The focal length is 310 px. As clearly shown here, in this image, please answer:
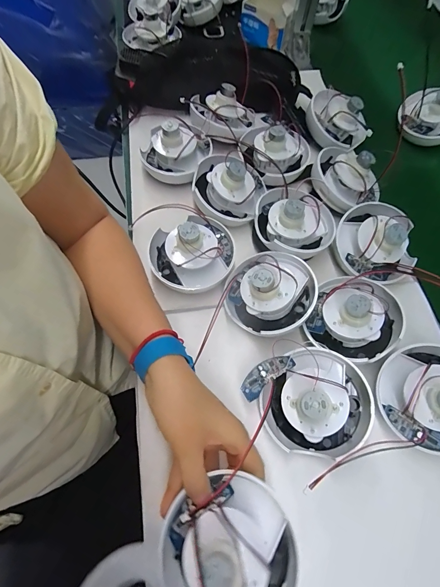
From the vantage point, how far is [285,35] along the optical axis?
583mm

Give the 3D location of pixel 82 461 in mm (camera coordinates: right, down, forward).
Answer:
(-170, 207, 381)

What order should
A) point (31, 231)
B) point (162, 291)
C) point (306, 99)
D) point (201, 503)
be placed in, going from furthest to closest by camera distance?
point (306, 99)
point (162, 291)
point (201, 503)
point (31, 231)

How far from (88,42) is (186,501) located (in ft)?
2.673

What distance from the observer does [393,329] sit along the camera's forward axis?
0.351 m

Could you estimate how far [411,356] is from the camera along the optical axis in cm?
34.5

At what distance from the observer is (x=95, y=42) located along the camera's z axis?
0.633 meters

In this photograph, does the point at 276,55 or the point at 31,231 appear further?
the point at 276,55

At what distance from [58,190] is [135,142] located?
28.9 cm

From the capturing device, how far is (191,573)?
23.1cm

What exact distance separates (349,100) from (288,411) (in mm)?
452

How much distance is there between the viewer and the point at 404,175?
0.599 m

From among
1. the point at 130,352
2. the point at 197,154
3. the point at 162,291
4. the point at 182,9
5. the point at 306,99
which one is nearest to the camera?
the point at 130,352

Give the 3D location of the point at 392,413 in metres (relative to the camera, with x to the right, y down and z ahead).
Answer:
(0.182, 0.127, 0.327)

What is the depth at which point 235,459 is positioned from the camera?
287 mm

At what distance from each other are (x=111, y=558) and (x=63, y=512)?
299 millimetres

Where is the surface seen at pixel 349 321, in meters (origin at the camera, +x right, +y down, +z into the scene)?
(0.138, 0.030, 0.331)

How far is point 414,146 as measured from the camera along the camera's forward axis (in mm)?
536

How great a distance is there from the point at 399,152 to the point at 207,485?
0.616m

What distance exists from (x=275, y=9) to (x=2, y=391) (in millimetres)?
710

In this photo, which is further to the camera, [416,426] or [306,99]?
[306,99]

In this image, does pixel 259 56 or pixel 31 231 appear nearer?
pixel 31 231

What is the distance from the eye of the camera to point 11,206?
19.6 centimetres
